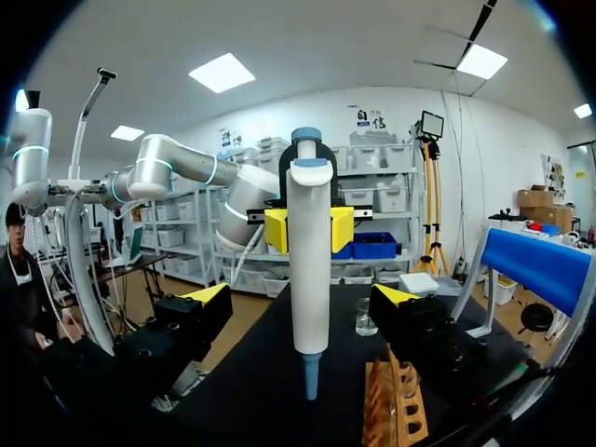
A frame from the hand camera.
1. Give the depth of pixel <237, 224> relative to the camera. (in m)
about 0.36 metres
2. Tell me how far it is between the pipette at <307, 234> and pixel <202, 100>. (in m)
about 3.01 metres
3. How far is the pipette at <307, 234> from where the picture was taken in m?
about 0.10 metres
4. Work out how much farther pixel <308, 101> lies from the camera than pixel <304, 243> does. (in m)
about 2.24 metres
